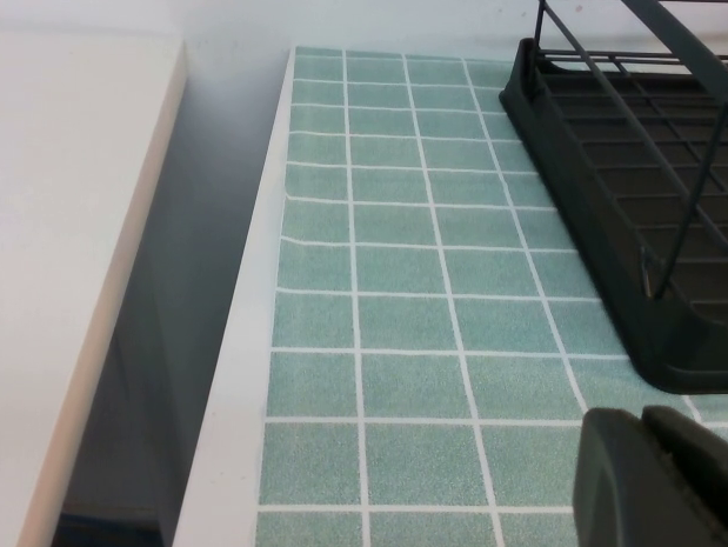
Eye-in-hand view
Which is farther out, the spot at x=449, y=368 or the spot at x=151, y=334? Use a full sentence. Measured from the camera, the farther of the spot at x=449, y=368 and the spot at x=151, y=334 is the spot at x=151, y=334.
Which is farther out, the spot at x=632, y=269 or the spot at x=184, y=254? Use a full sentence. Measured from the camera, the farther of the spot at x=632, y=269 and the spot at x=184, y=254 is the spot at x=184, y=254.
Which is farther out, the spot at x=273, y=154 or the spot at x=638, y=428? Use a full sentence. Measured from the camera, the farther of the spot at x=273, y=154 and the spot at x=638, y=428 is the spot at x=273, y=154.
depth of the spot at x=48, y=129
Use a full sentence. The photo places the spot at x=48, y=129 at a depth of 19.0 inches.
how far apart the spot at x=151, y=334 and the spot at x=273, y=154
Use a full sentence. The distance of the spot at x=151, y=334 from the spot at x=273, y=154 is about 15.1 inches.
